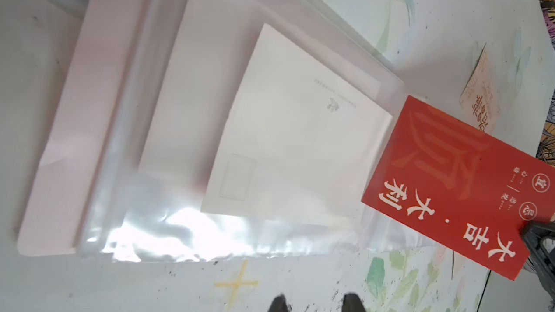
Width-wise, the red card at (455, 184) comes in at 12.7 cm.
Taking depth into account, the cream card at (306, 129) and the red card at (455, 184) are 13.7 cm apart.
